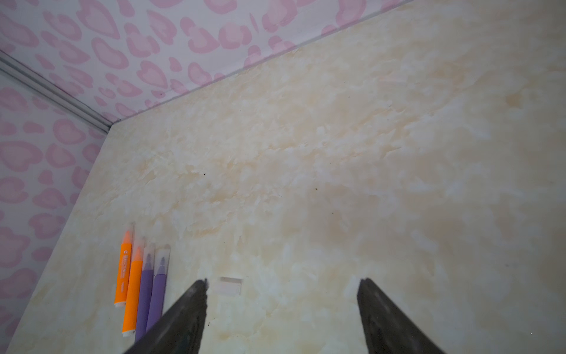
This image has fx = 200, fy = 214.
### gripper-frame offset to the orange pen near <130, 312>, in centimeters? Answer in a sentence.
The hand-frame displacement from the fingertips to the orange pen near <130, 312> is 22.6 centimeters to the left, 21.2 centimeters down and 11.5 centimeters forward.

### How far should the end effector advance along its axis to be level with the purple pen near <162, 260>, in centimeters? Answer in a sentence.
The purple pen near <162, 260> lies ahead of the gripper tips, along the gripper axis, by 16.7 centimeters.

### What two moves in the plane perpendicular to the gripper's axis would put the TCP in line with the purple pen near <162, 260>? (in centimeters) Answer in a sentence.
To center the purple pen near <162, 260> on the tool axis, the gripper moves 19.4 centimeters to the left and 16.6 centimeters down.

